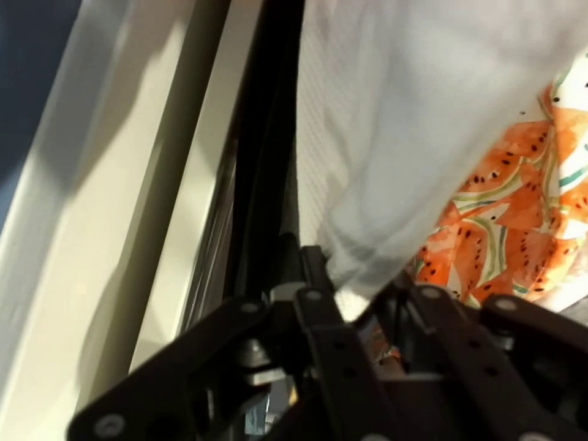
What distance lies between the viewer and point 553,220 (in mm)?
381

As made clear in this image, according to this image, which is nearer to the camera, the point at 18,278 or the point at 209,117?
the point at 18,278

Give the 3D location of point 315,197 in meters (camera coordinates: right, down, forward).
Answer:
(0.008, -0.009, 0.170)

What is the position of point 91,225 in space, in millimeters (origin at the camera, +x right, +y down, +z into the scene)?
(-70, 2, 152)

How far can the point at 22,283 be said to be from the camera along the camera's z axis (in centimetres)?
12.1

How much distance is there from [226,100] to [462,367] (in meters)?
0.202

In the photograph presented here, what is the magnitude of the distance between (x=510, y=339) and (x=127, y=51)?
0.458ft

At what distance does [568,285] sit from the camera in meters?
0.395

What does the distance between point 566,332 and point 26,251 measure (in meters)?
0.141

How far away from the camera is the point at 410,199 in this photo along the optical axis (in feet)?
0.484

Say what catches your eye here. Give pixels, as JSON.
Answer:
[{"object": "shirt", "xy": [409, 135]}]

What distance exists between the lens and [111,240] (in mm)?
183

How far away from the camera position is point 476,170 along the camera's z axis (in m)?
0.486

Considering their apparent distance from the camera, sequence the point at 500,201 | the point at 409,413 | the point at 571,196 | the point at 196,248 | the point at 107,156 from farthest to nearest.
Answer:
the point at 500,201
the point at 571,196
the point at 196,248
the point at 107,156
the point at 409,413

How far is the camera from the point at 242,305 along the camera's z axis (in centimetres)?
11.9

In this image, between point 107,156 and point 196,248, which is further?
point 196,248

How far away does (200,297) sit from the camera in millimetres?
262

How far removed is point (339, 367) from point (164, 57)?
0.156 metres
